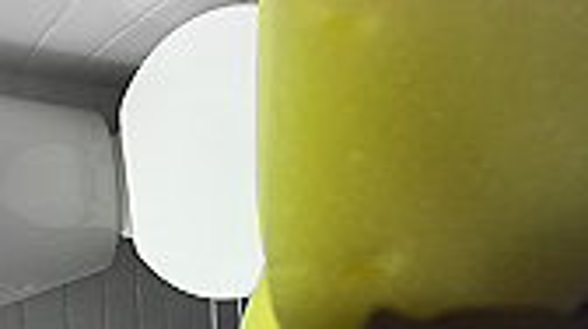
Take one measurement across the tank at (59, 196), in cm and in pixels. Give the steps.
Real size ≈ 34.0 cm
Opposite edges: (59, 106), (59, 285)
Apparent size = 285 − 106 = 179 px
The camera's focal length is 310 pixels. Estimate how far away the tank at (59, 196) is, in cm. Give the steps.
Depth = focal length × real size / apparent size = 310 × 34.0 / 179 = 58.9 cm
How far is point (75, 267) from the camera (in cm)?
58.2
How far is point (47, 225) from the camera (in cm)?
54.2
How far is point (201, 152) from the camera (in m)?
0.295
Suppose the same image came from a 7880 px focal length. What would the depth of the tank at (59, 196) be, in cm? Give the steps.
Depth = focal length × real size / apparent size = 7880 × 34.0 / 179 = 1496.8 cm
